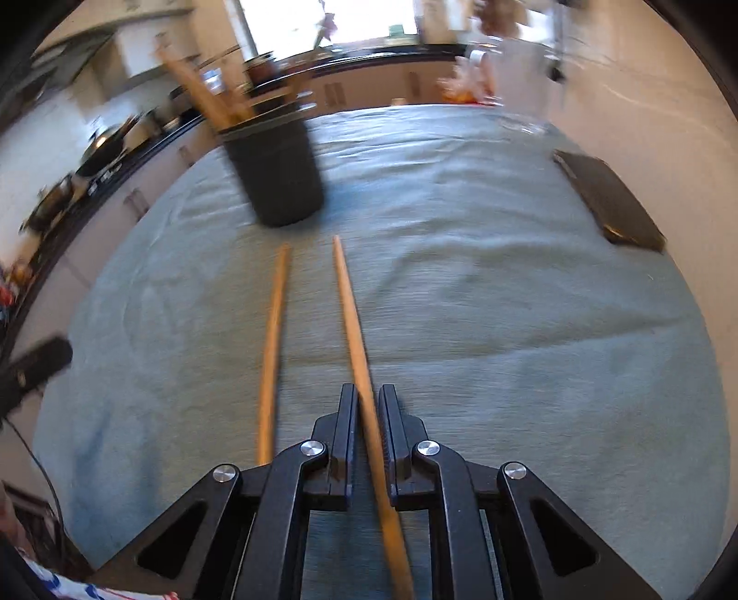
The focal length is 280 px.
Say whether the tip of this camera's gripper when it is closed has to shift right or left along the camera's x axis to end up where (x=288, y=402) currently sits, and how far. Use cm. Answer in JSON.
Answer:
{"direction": "left", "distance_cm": 3.9}

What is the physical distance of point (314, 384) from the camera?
13.9cm

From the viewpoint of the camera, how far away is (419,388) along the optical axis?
12.8 cm

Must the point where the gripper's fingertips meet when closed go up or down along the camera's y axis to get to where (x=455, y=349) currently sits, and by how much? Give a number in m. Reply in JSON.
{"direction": "up", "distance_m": 0.022}

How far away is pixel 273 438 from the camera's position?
123 millimetres

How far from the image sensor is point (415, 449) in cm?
7.7

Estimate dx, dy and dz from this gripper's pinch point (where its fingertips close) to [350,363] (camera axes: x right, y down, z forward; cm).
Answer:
(-0.8, -1.4, 1.4)

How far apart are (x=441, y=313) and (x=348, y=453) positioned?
9.5cm

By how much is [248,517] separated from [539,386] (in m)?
0.131

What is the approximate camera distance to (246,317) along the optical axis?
174mm

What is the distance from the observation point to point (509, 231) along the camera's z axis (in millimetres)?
179

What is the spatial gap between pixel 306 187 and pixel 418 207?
92 mm

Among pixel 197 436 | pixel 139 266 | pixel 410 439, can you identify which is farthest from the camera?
pixel 139 266

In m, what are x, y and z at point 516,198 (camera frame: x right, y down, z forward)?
(0.130, -0.103, 0.200)

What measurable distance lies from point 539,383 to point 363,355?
90mm

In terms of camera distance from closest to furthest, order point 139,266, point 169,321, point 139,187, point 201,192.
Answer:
point 169,321 → point 139,266 → point 201,192 → point 139,187

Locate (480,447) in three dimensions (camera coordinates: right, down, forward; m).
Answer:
(0.050, 0.055, 0.106)

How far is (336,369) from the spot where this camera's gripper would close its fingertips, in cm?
2.3

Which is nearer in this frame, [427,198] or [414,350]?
[414,350]

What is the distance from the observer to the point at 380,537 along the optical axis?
9.1 centimetres

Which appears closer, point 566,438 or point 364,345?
point 566,438

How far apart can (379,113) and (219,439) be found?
19.80 inches

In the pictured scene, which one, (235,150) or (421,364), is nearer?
(421,364)

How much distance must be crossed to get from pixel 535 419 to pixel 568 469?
0.031 meters

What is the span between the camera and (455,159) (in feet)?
0.823

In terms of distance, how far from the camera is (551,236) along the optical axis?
16.9cm

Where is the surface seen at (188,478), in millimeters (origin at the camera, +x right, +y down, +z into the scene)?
(-96, 87, 115)
